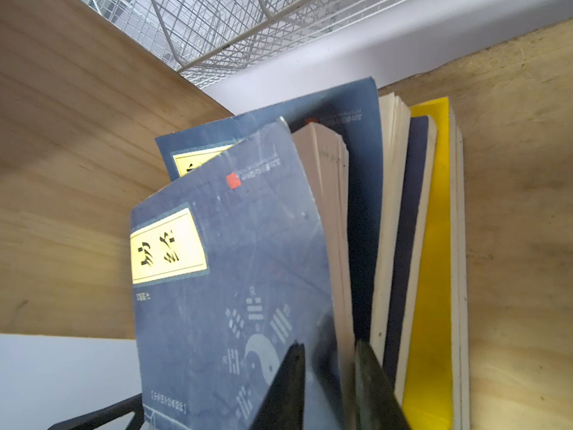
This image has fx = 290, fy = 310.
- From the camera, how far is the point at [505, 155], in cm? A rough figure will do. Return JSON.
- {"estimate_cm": 13}
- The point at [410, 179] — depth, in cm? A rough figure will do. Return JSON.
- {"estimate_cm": 13}
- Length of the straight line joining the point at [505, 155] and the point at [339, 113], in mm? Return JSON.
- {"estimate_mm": 92}
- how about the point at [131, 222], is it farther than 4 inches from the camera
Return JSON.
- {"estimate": true}
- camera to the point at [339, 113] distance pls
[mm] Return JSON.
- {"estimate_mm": 126}
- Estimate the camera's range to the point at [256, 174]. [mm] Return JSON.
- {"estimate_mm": 115}
